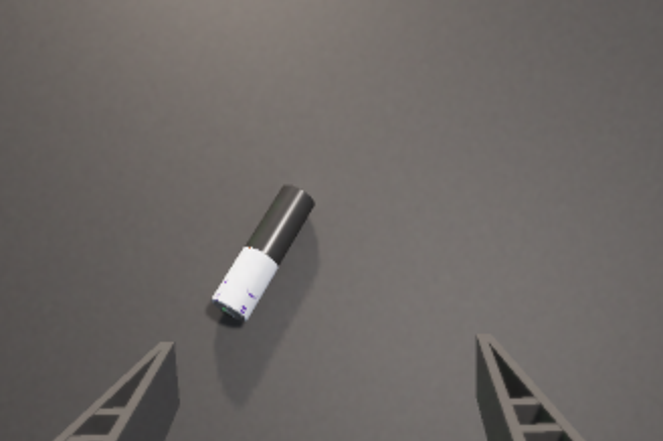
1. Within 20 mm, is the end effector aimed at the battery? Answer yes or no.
No
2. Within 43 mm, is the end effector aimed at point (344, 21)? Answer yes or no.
No
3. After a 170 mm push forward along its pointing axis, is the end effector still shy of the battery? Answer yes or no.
No
